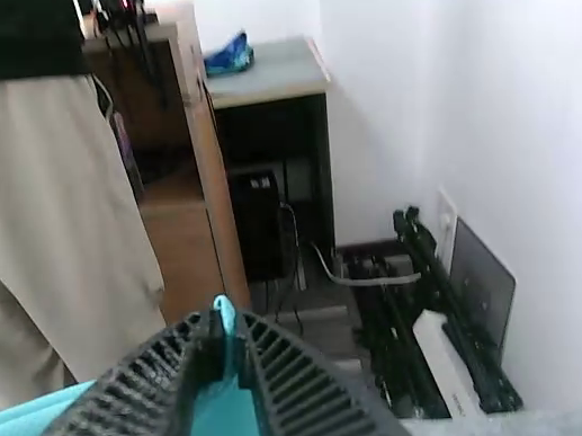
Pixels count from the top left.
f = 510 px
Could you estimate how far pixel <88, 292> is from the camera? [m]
~0.623 m

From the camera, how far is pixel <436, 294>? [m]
~1.003 m

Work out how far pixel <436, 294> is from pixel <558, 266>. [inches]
~14.0 in

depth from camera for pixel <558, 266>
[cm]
~66.4 cm

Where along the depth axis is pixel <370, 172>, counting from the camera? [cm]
~111.9 cm

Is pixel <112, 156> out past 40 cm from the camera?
Yep

